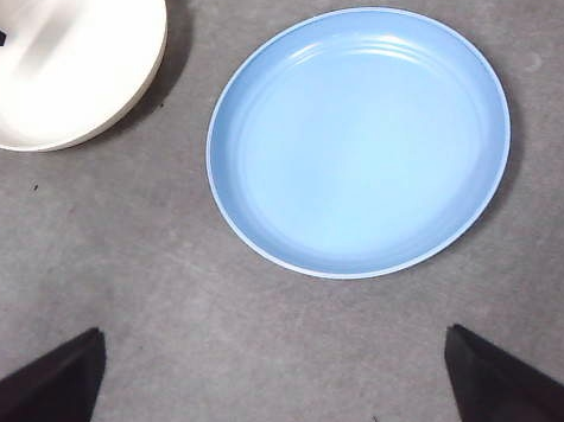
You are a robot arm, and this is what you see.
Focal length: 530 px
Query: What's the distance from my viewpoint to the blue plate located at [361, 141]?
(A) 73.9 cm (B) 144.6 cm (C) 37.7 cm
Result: C
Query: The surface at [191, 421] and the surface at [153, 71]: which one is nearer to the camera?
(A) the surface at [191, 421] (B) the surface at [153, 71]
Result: A
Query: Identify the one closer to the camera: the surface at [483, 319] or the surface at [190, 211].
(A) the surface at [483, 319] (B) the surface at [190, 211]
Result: A
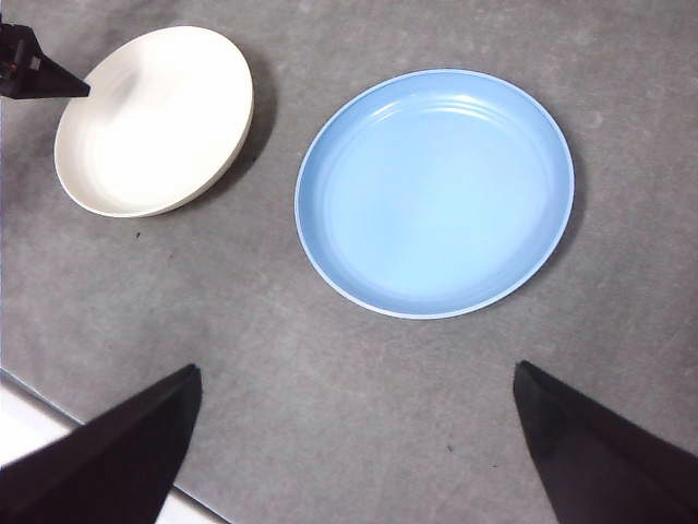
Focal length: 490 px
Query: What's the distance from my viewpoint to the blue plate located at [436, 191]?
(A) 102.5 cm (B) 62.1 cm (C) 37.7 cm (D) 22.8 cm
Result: C
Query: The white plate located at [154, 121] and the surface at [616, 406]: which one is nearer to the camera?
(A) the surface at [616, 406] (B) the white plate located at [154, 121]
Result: A
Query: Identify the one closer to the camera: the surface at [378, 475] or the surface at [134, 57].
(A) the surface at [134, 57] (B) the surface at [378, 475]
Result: B
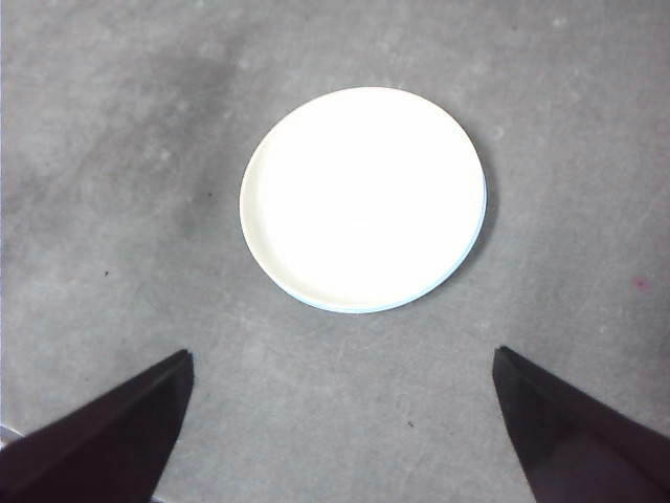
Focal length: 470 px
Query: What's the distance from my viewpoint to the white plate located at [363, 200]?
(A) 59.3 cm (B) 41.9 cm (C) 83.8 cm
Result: B
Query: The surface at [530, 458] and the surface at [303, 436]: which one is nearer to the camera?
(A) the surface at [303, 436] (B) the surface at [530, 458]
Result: B
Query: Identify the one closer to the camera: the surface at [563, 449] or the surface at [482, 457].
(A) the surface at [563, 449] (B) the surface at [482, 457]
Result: A
